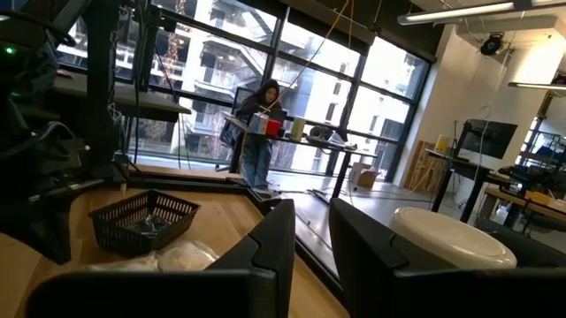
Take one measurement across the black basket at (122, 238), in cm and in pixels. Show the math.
Physical size: about 16.8 cm
Opposite edges: (97, 241), (195, 204)
Size in the image = sqrt((195 - 97)^2 + (241 - 204)^2) = 105 px
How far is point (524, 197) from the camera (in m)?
2.357
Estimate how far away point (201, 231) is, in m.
0.560
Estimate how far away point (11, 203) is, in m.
0.289
